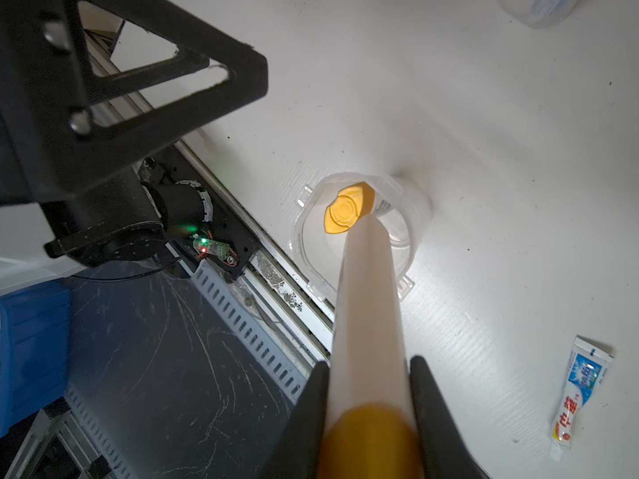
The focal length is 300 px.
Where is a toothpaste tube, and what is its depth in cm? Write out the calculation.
Pixel: (589, 363)
Edges: (551, 436), (595, 347)
Apparent size = sqrt((595 - 551)^2 + (436 - 347)^2) = 99 px
True size ≈ 9.3 cm
Depth = focal length * true size / apparent size = 300 * 9.3 / 99 = 28.2 cm
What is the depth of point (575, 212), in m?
0.266
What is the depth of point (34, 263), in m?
0.233
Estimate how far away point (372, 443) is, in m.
0.060
